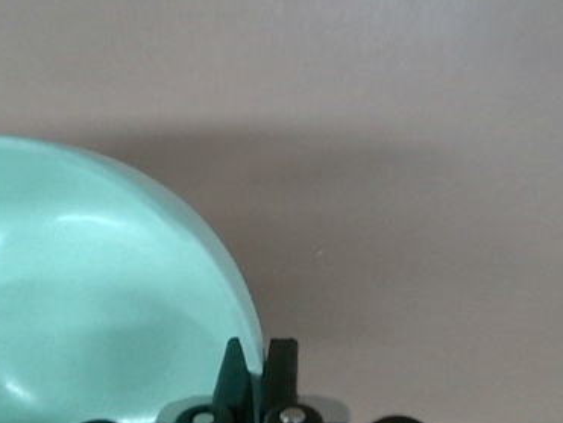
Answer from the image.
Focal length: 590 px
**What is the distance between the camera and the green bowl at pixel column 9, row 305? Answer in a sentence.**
The green bowl at pixel column 9, row 305 has a depth from the camera of 18.6 cm.

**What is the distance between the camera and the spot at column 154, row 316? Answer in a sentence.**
The spot at column 154, row 316 has a depth from the camera of 18.9 cm.

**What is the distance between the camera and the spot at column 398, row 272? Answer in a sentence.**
The spot at column 398, row 272 has a depth from the camera of 27.9 cm.

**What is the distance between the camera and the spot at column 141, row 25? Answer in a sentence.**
The spot at column 141, row 25 has a depth from the camera of 25.6 cm.

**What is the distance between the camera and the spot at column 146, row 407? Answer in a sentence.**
The spot at column 146, row 407 has a depth from the camera of 19.5 cm.

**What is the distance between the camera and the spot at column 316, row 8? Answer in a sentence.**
The spot at column 316, row 8 has a depth from the camera of 25.0 cm.

